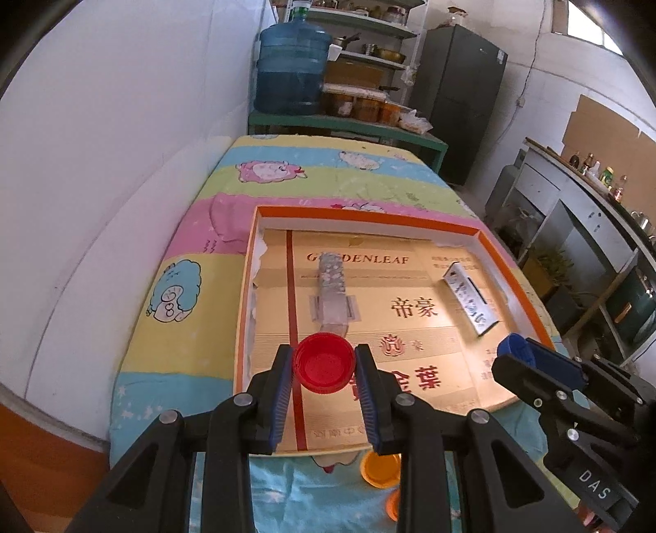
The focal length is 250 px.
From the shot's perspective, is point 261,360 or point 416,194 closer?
point 261,360

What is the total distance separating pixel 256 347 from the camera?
0.177 m

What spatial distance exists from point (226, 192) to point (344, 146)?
36.3 cm

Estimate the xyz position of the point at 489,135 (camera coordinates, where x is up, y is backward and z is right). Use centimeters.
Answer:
(134.9, -158.5, 147.3)

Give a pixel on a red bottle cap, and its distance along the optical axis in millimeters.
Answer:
(324, 364), 124 millimeters

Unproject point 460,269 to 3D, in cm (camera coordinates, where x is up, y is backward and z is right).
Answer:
(1.8, -23.3, 14.0)

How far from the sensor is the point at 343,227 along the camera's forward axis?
281 mm

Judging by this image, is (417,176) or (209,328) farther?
(417,176)

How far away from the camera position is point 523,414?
15.8 cm

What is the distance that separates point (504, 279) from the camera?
25.9cm

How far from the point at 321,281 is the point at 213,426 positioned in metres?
0.149

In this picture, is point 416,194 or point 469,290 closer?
point 469,290

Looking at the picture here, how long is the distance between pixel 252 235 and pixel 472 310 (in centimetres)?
22.5

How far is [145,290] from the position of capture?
0.203 m

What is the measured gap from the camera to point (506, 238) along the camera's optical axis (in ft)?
4.093

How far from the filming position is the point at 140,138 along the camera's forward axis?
159 millimetres

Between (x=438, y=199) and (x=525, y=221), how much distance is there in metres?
1.233

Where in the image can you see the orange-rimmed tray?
(488,236)

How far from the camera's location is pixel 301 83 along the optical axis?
2.291 feet
